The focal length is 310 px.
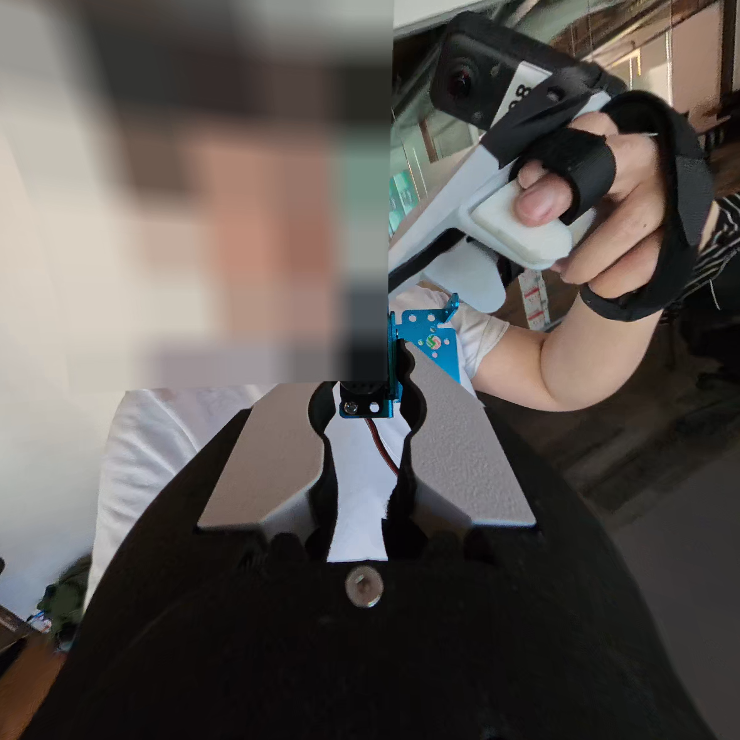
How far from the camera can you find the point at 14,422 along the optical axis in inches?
67.26

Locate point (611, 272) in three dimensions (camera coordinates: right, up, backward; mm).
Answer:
(123, 50, -158)

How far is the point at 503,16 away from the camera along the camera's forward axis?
275.0 centimetres

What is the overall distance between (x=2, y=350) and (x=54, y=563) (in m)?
1.45

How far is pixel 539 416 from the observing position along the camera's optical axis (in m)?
2.01

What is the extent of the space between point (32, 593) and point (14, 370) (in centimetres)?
157.3

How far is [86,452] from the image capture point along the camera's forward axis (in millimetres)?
1861

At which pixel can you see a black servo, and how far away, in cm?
(360, 394), 13.1 cm

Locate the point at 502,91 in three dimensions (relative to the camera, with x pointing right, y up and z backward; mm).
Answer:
(80, 168, -188)

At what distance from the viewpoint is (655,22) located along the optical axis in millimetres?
3124

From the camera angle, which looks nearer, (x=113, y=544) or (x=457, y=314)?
(x=113, y=544)

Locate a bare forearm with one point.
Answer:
[532,360]

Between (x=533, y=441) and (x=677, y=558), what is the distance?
1.70m

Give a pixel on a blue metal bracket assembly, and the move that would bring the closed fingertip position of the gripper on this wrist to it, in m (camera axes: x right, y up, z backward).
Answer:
(434, 344), offset (0.036, 0.000, -0.015)

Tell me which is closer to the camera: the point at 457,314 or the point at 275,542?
the point at 275,542

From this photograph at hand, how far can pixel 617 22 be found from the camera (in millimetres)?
3165

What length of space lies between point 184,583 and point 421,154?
15.102ft

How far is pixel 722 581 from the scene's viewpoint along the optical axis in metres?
0.28

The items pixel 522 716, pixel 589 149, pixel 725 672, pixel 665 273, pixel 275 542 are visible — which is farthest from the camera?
pixel 725 672

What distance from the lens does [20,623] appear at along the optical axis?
2.07 meters
